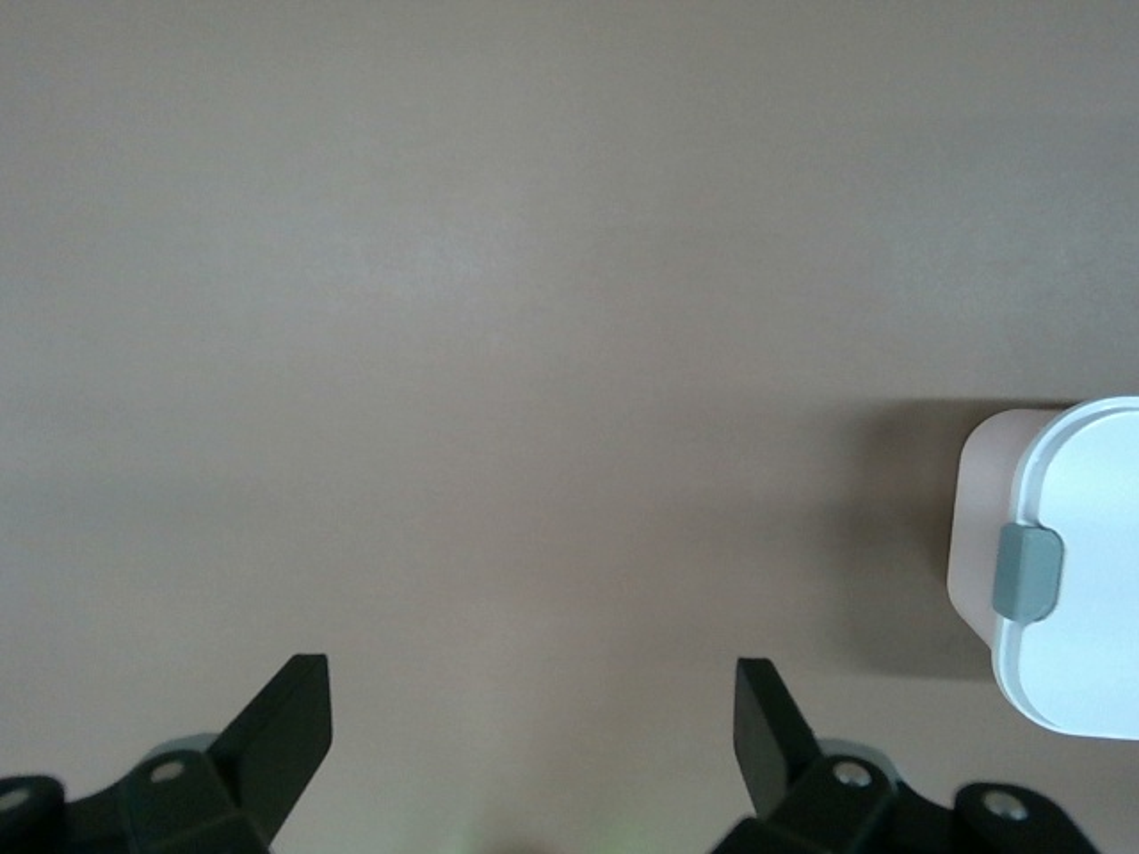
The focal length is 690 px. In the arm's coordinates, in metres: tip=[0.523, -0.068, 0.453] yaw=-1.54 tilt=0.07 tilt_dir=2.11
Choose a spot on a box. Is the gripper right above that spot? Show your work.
Box: at (1068, 570)
Spot straight below the gripper: (597, 440)
Gap right in the picture: about 0.318 m
Gap up in the picture: about -0.071 m
Picture right, in the arm's axes = (cos(yaw), sin(yaw)) = (cos(-1.54), sin(-1.54)) = (0.031, -1.000)
Picture up, in the arm's axes = (-sin(yaw), cos(yaw)) = (1.000, 0.031)
Move = gap right * picture right + gap up * picture up = 0.318 * (0.031, -1.000) + (-0.071) * (1.000, 0.031) = (-0.061, -0.320) m
Target = tip + move = (0.523, -0.068) + (-0.061, -0.320) = (0.462, -0.388) m
Distance to move = sqrt((-0.061)^2 + (-0.320)^2) = 0.326 m
Lined up (within 0.02 m)? 0.326 >= 0.02, so no
